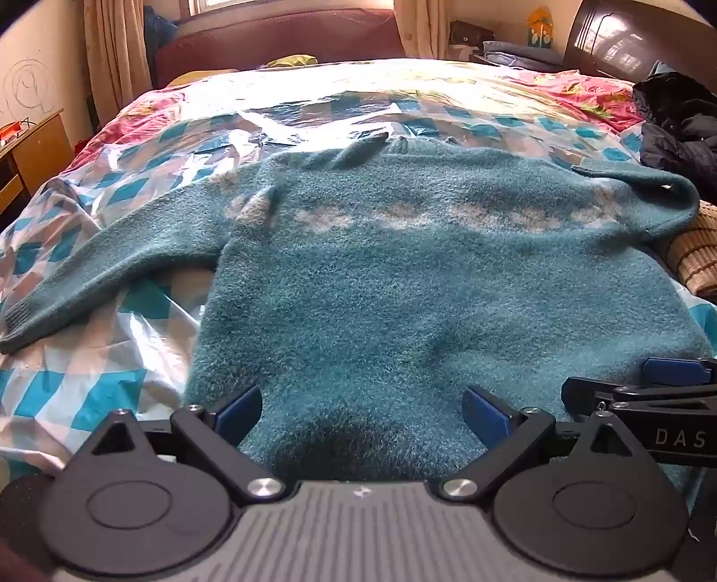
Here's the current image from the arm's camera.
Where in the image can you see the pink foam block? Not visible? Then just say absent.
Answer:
absent
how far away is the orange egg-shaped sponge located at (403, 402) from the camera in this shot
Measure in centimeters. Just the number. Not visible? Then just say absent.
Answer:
absent
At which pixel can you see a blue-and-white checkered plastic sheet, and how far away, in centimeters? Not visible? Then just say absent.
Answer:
(112, 394), 17.1 cm
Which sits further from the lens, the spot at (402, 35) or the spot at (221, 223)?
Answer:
spot at (402, 35)
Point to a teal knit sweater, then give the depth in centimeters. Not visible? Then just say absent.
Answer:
(403, 269), 26.3 cm
